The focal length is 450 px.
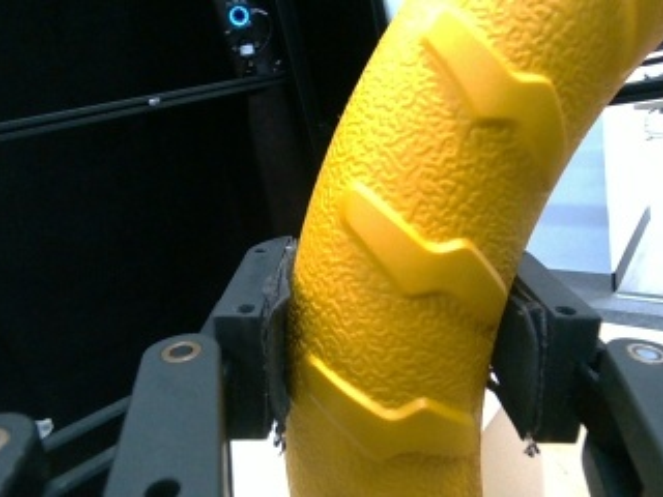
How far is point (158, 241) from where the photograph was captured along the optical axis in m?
1.344

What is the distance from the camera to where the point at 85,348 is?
4.036 feet

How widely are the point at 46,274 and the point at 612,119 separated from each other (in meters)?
1.716

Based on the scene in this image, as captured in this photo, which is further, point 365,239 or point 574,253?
point 574,253

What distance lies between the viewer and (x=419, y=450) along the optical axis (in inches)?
3.02

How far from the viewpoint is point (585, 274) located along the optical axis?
164.5cm

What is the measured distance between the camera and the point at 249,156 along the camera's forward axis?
1.533m

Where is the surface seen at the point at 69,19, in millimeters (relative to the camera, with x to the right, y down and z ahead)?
(-647, -567, 1128)

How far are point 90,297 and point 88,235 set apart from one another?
6.62 inches

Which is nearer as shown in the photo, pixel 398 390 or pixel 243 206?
pixel 398 390

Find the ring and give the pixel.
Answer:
(446,208)

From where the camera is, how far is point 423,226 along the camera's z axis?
0.223ft

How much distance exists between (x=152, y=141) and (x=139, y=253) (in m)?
0.322

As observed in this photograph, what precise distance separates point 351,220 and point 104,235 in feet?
4.329

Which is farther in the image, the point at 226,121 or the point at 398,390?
the point at 226,121

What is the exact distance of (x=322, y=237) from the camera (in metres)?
0.077

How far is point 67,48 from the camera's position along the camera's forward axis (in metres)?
1.130

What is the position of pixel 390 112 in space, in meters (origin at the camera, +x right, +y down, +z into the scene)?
(0.009, -0.021, 0.068)
